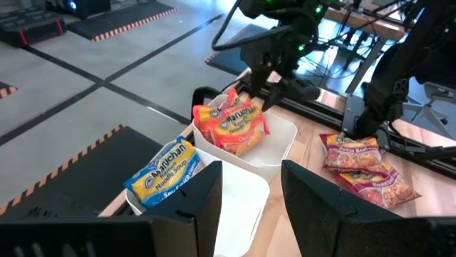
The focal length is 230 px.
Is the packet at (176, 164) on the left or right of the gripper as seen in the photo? Left.
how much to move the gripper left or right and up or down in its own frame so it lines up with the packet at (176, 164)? 10.2 cm left / 13.1 cm down.
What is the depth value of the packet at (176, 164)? 39.1 cm.
